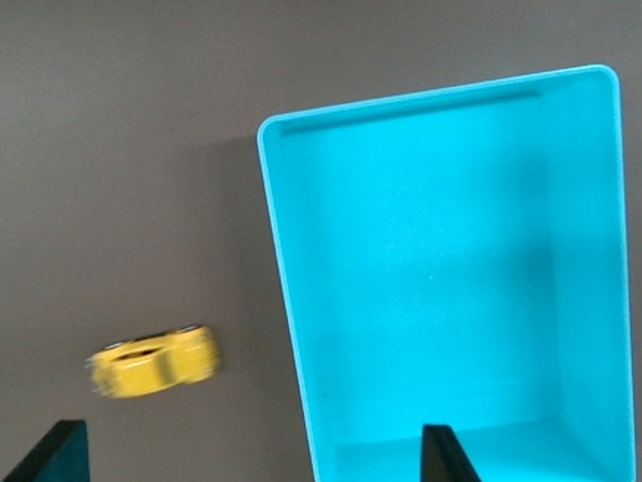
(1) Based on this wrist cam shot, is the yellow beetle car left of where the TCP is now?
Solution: yes
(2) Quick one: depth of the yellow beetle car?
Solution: approximately 463 mm
